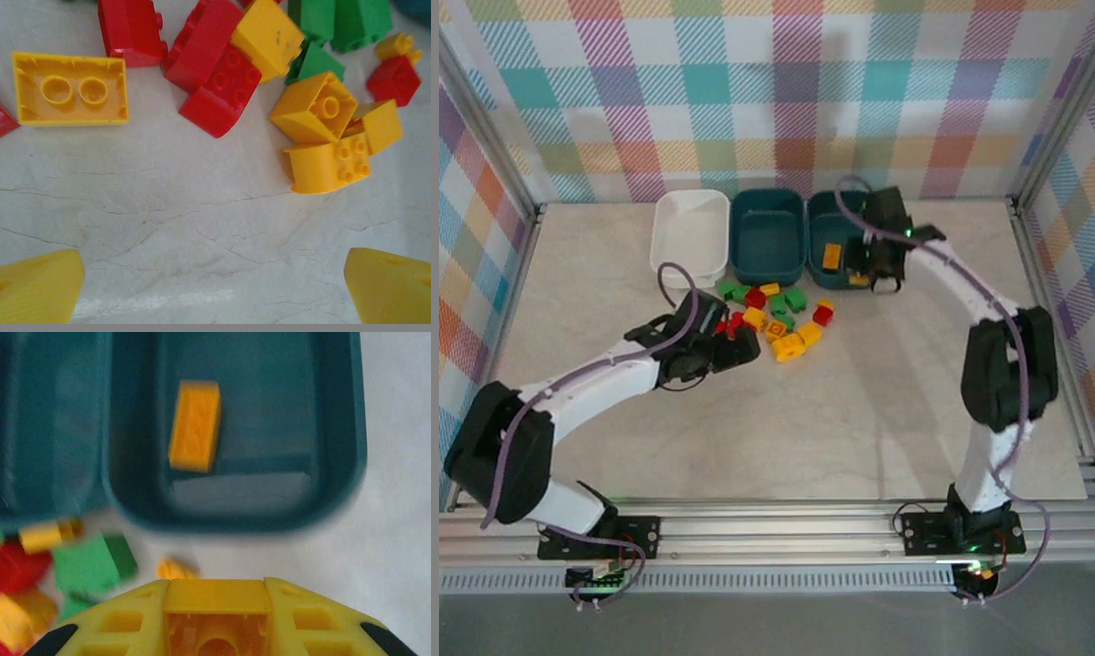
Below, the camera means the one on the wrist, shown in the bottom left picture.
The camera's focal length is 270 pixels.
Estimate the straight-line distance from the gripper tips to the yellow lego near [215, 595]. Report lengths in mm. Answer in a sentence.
The distance from the fingertips to the yellow lego near [215, 595] is 20 mm.
